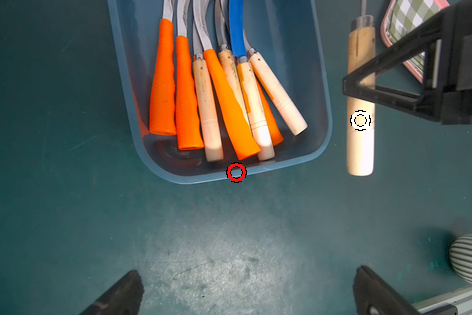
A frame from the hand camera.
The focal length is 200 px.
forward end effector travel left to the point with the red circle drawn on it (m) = 0.142
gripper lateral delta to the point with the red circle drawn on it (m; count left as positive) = 0.006
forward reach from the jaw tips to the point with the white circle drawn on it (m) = 0.130
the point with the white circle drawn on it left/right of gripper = right
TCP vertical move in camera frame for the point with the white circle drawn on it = up
